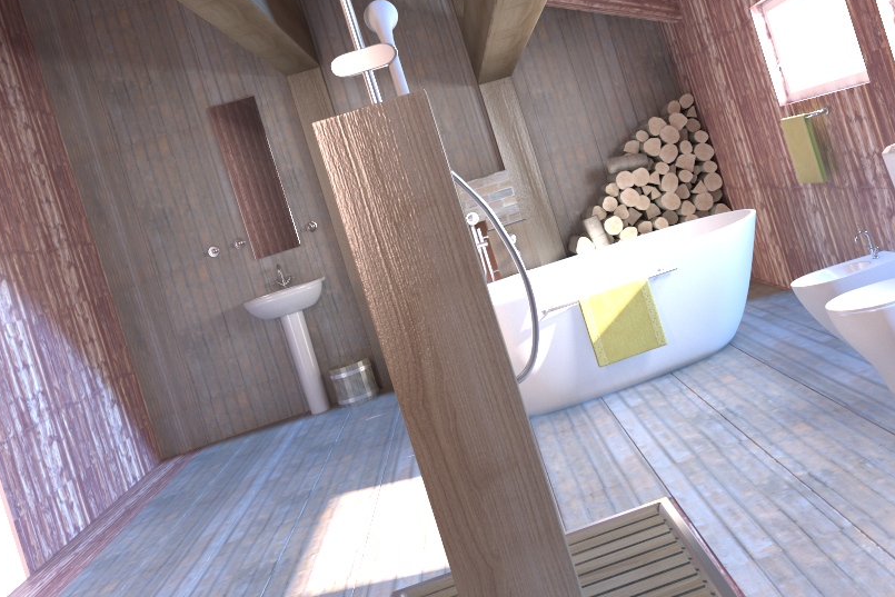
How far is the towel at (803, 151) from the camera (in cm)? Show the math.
Opposite edges: (803, 113), (818, 182)
Physical size ≈ 36.9 cm
Size in pixels = sqrt((818 - 803)^2 + (182 - 113)^2) = 71 px
Focal length ≈ 990 px
Distance = focal length * physical size / size in pixels = 990 * 36.9 / 71 = 514.5 cm
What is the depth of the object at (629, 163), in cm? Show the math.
Opposite edges: (606, 166), (650, 159)
Physical size ≈ 33.3 cm
Size in pixels = sqrt((650 - 606)^2 + (166 - 159)^2) = 45 px
Distance = focal length * physical size / size in pixels = 990 * 33.3 / 45 = 732.6 cm
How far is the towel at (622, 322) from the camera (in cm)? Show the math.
Opposite edges: (588, 332), (657, 311)
Physical size ≈ 36.3 cm
Size in pixels = sqrt((657 - 588)^2 + (332 - 311)^2) = 72 px
Distance = focal length * physical size / size in pixels = 990 * 36.3 / 72 = 499.1 cm
